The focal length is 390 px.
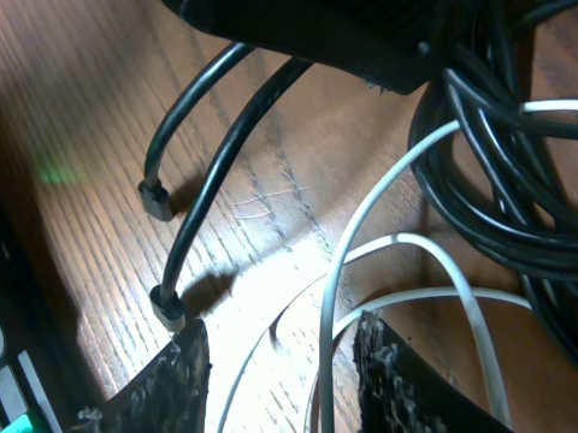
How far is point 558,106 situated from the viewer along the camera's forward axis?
119mm

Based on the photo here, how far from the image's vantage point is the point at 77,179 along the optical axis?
18.3cm

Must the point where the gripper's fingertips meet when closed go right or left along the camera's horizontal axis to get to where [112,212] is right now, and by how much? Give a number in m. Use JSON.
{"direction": "left", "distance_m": 0.077}

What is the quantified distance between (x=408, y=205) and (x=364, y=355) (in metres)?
0.067

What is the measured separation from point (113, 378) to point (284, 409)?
0.082 m

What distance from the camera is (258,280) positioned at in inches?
5.98

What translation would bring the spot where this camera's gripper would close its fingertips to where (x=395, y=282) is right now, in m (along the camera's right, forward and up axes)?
(0.041, 0.041, 0.012)

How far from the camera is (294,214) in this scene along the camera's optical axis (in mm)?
148

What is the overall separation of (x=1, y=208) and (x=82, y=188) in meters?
0.054

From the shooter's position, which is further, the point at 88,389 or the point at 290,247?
the point at 88,389

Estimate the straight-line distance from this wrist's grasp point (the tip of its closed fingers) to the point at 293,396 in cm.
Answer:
6.1

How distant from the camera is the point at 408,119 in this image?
0.136 meters

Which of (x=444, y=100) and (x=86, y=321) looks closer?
(x=444, y=100)

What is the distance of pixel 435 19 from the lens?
0.286 feet

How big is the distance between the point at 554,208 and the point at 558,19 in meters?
0.059

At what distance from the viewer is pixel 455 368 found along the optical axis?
5.09 inches

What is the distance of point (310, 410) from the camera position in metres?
0.144

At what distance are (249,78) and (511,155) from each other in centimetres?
9.7

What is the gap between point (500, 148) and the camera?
0.115 metres

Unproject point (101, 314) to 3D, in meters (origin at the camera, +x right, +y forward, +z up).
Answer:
(-0.086, 0.176, -0.045)

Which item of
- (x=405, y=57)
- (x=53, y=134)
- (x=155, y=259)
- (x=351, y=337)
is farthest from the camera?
(x=53, y=134)

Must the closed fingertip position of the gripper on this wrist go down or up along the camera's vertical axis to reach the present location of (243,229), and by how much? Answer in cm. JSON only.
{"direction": "up", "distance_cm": 2.9}

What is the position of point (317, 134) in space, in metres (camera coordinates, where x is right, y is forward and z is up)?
(0.010, 0.146, 0.031)

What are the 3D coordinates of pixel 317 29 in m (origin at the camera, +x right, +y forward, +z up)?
(0.005, 0.066, 0.032)

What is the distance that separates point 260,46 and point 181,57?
0.393 feet

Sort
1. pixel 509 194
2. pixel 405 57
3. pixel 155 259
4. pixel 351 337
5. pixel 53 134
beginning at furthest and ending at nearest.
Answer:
pixel 53 134 → pixel 155 259 → pixel 351 337 → pixel 509 194 → pixel 405 57
